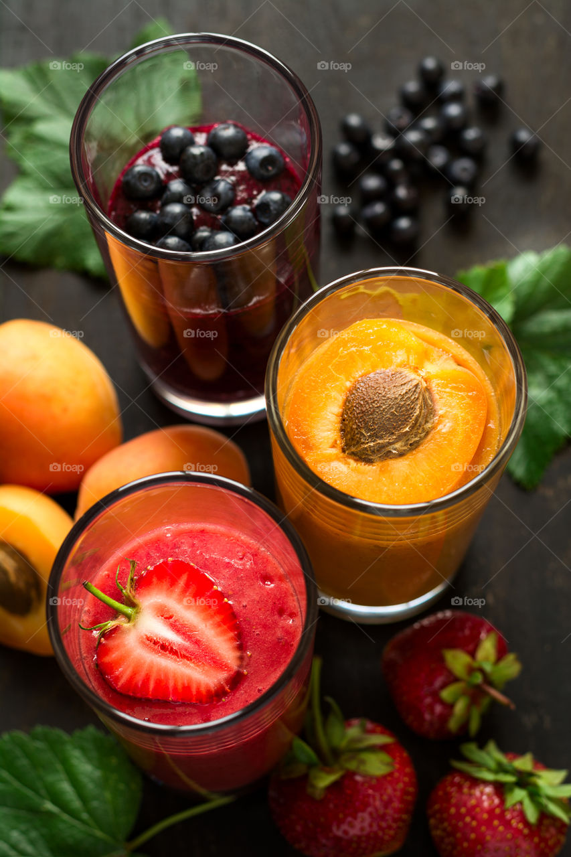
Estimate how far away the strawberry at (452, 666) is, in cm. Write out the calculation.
Opposite edges: (382, 668), (521, 668)
True size ≈ 4.2 cm
Size in the image = 521 − 382 = 139 px
Focal length ≈ 1850 px
Depth = focal length × true size ÷ size in the image = 1850 × 4.2 ÷ 139 = 55.9 cm
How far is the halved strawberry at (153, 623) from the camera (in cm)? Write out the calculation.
Opposite edges: (80, 627), (238, 627)
True size ≈ 4.4 cm
Size in the image = 238 − 80 = 158 px
Depth = focal length × true size ÷ size in the image = 1850 × 4.4 ÷ 158 = 51.5 cm
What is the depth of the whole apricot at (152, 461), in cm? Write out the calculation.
Opposite edges: (78, 490), (245, 458)
True size ≈ 5.3 cm
Size in the image = √((245 − 78)² + (490 − 458)²) = 170 px
Depth = focal length × true size ÷ size in the image = 1850 × 5.3 ÷ 170 = 57.7 cm
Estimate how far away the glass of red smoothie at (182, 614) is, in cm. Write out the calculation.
Opposite edges: (186, 472), (186, 792)
True size ≈ 9.0 cm
Size in the image = 792 − 472 = 320 px
Depth = focal length × true size ÷ size in the image = 1850 × 9.0 ÷ 320 = 52.0 cm
